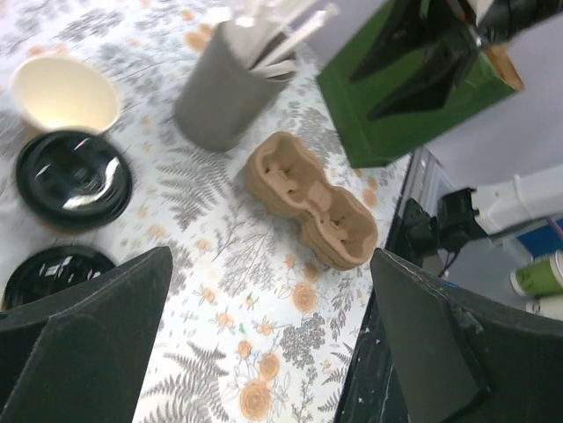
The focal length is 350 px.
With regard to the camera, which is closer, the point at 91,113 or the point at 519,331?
the point at 519,331

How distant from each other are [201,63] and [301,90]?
11.89 inches

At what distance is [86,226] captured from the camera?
27.9 centimetres

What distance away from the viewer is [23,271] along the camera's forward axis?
0.905 feet

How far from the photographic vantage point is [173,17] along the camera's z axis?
21.58 inches

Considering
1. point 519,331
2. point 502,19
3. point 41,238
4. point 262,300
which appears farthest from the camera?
point 262,300

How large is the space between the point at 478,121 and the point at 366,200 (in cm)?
34.8

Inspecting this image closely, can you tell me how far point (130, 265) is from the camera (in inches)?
4.59

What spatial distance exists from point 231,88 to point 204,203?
0.493 feet

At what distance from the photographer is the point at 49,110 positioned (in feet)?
0.996

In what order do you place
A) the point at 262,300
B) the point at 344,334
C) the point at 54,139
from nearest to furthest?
1. the point at 54,139
2. the point at 262,300
3. the point at 344,334

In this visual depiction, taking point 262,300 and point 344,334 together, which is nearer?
point 262,300

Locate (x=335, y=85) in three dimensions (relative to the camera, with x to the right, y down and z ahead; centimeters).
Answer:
(11.7, -24.8, 66.0)

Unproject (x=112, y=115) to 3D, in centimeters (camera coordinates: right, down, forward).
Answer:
(-15.7, -9.6, 33.1)

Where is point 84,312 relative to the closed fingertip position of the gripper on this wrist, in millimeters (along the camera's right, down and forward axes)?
(-45, 6, -67)

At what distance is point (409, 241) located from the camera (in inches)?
25.86

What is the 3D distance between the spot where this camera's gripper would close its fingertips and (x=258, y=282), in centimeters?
31.3

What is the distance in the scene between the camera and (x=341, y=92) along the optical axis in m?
0.650

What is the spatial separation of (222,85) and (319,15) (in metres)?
0.135

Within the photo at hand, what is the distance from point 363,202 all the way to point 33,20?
1.810 ft

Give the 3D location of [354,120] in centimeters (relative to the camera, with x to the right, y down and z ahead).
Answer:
(14.7, -17.4, 63.7)

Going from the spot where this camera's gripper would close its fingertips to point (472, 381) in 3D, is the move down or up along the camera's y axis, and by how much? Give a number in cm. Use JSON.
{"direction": "down", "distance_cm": 1.8}

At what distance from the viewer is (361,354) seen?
19.99 inches

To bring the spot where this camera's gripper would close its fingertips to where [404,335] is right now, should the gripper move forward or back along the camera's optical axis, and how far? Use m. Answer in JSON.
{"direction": "back", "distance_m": 0.036}

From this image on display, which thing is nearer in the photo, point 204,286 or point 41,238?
point 41,238

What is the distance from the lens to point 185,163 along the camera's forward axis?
0.460 m

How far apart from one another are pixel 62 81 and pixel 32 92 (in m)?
0.029
